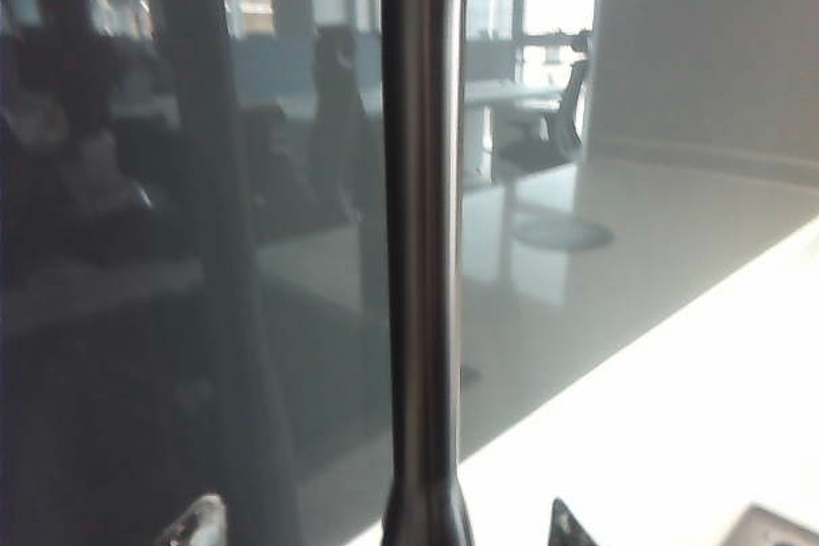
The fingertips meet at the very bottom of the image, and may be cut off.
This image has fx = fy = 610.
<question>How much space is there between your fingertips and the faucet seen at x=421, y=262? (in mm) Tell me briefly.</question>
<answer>106 mm from the fingertips.</answer>
